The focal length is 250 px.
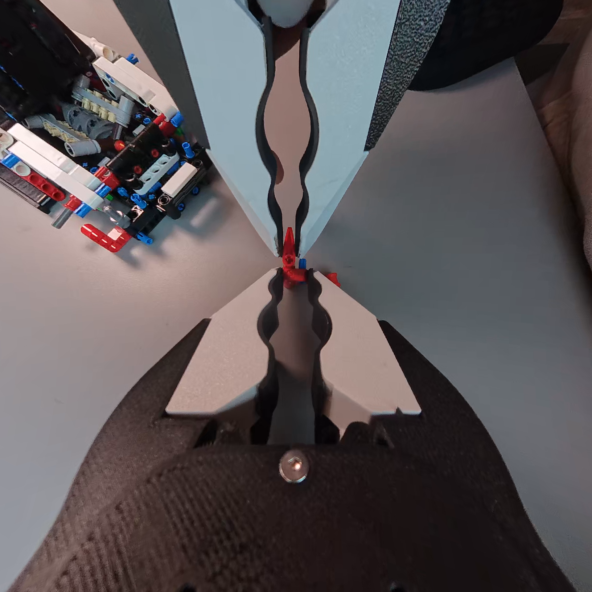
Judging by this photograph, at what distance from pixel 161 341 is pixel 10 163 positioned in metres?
0.131

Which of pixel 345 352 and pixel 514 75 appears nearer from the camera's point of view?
pixel 345 352

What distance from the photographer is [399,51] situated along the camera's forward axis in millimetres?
76

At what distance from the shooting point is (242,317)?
0.318 ft

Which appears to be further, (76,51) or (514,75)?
(514,75)

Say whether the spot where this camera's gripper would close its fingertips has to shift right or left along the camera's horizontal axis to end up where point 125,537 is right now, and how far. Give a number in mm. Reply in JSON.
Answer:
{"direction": "left", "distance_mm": 28}

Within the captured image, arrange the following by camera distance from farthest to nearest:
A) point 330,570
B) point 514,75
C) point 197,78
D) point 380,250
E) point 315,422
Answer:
point 514,75, point 380,250, point 315,422, point 197,78, point 330,570

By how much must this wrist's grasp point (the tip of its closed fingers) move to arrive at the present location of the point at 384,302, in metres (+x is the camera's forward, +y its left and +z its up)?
(0.004, -0.056, -0.019)

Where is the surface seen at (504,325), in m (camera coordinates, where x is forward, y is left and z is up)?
(0.151, -0.127, -0.018)

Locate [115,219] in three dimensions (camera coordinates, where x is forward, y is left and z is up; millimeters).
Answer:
(148, 107, 46)

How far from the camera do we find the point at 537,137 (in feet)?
0.628

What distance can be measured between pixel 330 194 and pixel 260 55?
0.051m

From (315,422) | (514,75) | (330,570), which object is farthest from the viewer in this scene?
(514,75)

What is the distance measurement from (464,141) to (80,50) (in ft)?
0.885

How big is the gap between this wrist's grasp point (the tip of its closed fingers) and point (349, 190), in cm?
7.9

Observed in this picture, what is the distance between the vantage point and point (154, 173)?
6.41 inches

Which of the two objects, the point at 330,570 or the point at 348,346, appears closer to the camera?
the point at 330,570

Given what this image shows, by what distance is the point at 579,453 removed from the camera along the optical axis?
13.1 centimetres

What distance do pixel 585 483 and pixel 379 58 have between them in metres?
0.214

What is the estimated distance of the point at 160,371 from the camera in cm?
7.4

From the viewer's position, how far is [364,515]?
4.4 cm

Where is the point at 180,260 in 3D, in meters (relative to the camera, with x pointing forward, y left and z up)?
(0.167, 0.078, 0.024)

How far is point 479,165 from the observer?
18.5 centimetres

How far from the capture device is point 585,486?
4.97 inches

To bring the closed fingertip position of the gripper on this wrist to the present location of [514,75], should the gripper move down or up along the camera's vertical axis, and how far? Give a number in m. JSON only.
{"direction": "up", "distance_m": 0.172}

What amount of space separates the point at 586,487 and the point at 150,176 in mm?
303

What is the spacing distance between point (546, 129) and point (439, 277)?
0.164 metres
